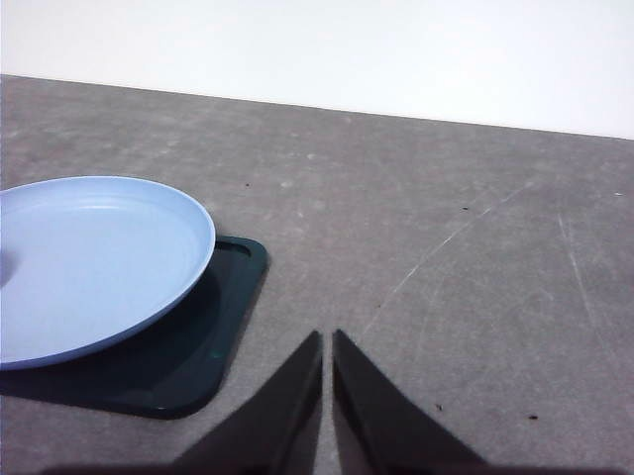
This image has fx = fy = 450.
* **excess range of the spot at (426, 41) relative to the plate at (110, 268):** 31.8 centimeters
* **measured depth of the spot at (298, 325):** 29.7 centimeters
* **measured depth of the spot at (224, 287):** 31.6 centimeters
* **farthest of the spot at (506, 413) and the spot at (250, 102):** The spot at (250, 102)
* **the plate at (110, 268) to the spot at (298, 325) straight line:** 14.1 centimeters
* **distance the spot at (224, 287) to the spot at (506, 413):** 19.4 centimeters
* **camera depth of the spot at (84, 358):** 25.4 centimeters
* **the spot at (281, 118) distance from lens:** 64.9 centimeters
